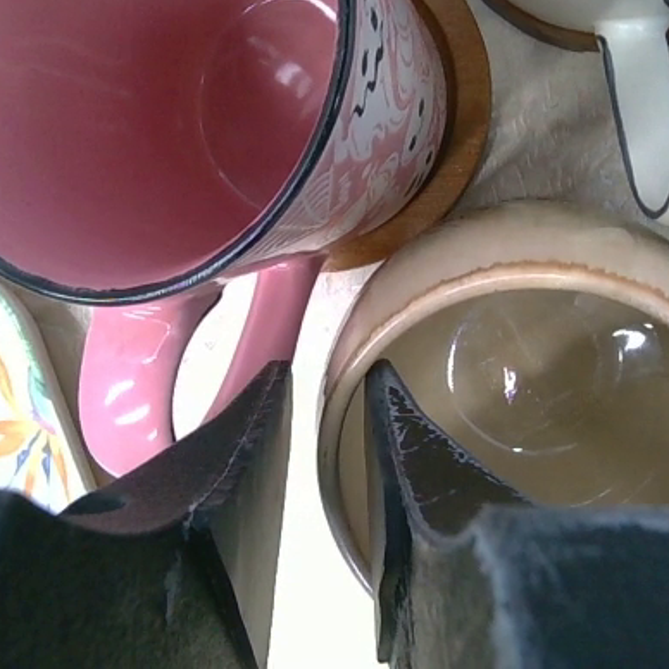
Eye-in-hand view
how far is the pink mug located at (x=202, y=23) away from the gripper tips
In cm, please. -> Roughly 11.4 centimeters
Which side of the fingers is the tan mug located at (x=566, y=342) on, and how far over (cm)? -> 6.6 centimeters to the right
